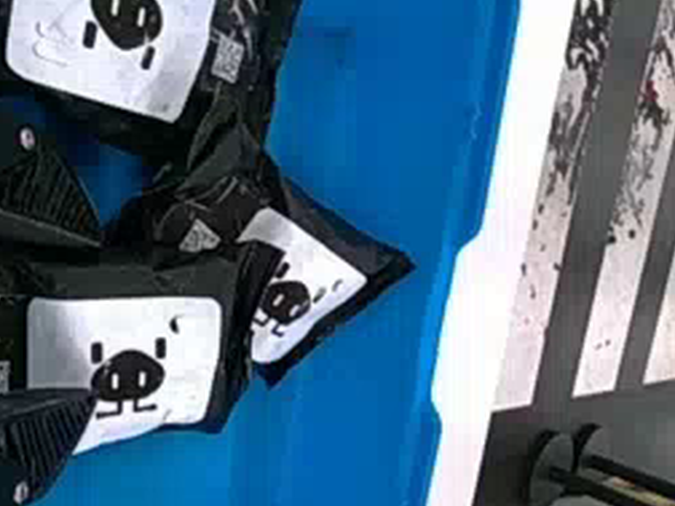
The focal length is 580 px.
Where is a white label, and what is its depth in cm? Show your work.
Pixel: (108, 46)
Opposite edges: (11, 28), (202, 60)
Span in the image = √((202 - 11)² + (60 - 28)²) = 194 px
Real span ≈ 6.3 cm
Depth = focal length · real span / span in the image = 580 · 6.3 / 194 = 18.8 cm
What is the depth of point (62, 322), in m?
0.177
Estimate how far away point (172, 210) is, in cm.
20.8
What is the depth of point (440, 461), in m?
0.415
